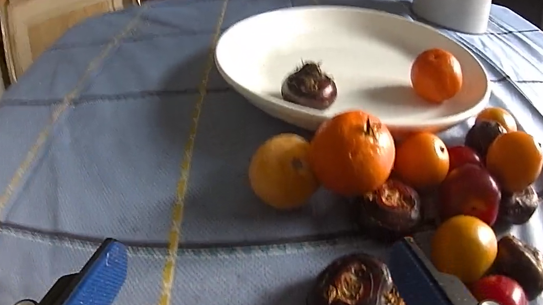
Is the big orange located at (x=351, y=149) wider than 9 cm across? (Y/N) N.
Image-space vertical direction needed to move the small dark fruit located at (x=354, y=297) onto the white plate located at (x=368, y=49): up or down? Up.
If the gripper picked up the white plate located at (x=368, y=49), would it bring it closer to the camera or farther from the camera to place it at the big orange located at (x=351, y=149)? Closer.
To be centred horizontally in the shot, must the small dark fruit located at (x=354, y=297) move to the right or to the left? Left.
